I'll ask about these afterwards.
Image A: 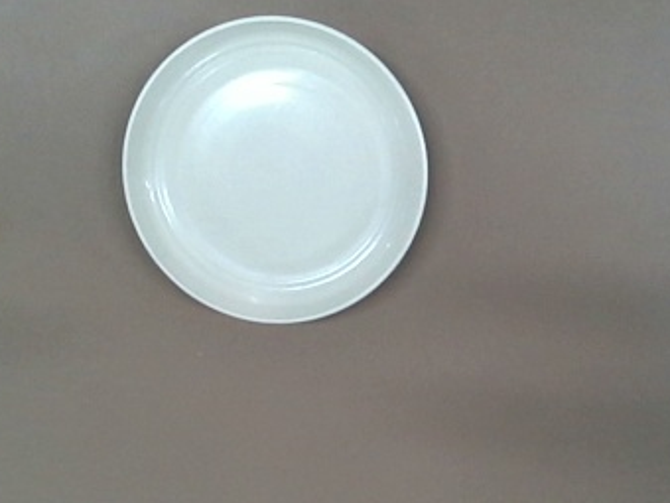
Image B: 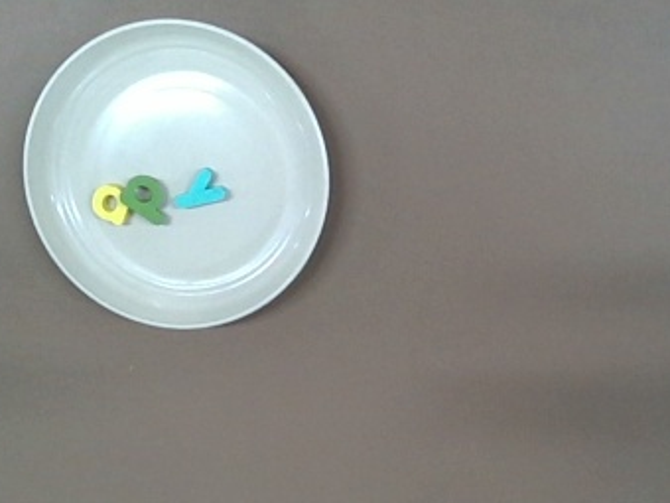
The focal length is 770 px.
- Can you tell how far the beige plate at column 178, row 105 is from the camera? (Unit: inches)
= 19.9
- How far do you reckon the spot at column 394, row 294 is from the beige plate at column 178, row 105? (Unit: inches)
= 7.6
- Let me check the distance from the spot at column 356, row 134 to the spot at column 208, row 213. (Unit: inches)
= 4.4
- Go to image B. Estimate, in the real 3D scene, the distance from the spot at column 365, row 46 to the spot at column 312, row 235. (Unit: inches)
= 5.0
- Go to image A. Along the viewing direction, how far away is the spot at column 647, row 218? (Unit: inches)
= 20.4
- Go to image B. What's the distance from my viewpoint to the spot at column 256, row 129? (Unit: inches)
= 19.9
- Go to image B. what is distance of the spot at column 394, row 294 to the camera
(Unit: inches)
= 20.8
